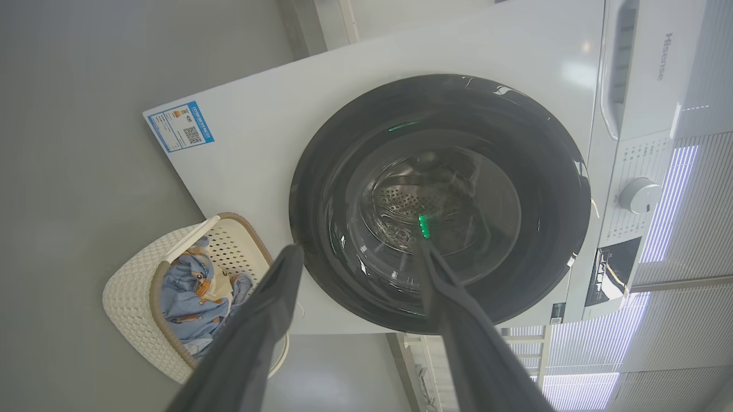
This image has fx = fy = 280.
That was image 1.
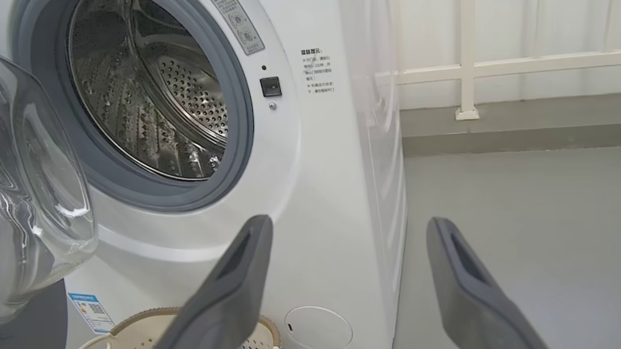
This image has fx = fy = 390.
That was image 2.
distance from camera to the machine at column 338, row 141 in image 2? 42.1 cm.
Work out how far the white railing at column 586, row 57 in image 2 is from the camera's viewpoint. 102.7 cm.
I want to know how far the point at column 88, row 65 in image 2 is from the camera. 62.0 cm.
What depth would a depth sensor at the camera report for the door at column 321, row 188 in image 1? 44.5 cm.
